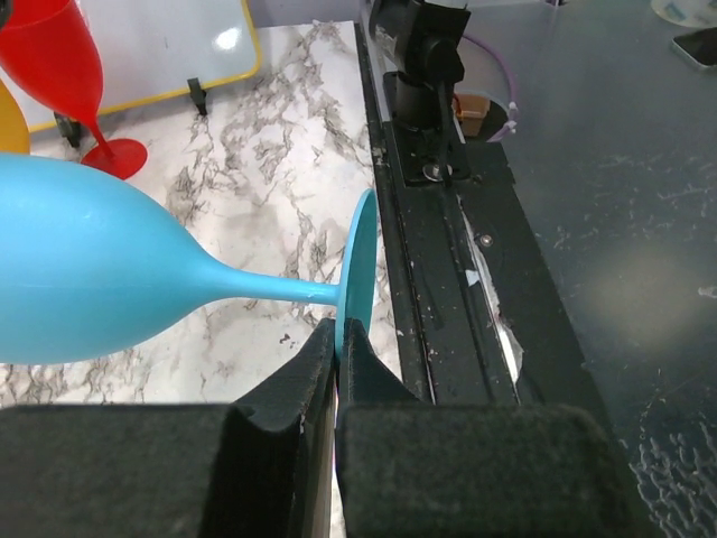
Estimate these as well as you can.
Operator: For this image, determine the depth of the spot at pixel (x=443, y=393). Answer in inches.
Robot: 13.3 in
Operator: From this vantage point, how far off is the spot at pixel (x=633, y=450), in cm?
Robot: 31.0 cm
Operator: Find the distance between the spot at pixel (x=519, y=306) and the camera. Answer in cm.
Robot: 37.6 cm
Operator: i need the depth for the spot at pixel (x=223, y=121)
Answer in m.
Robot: 0.531 m
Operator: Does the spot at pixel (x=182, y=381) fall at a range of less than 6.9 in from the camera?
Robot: nope
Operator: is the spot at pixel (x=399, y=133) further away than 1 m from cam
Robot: nope
